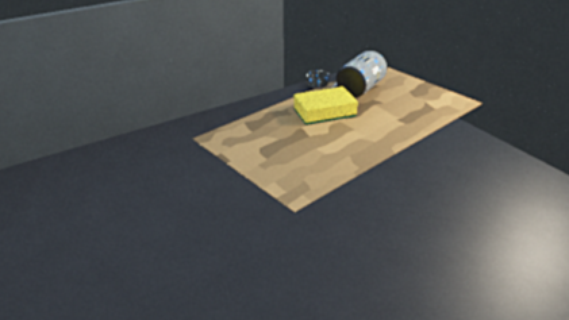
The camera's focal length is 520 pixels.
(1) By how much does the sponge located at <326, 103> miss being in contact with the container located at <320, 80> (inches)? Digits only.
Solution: 2.9
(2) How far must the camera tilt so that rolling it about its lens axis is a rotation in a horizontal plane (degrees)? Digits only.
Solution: 56
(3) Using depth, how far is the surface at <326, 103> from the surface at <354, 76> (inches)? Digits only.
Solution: 4.3
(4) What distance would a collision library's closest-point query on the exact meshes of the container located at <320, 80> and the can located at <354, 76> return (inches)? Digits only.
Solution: 1.3
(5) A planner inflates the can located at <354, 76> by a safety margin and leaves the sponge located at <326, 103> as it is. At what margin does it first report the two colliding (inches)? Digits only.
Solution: 0.9
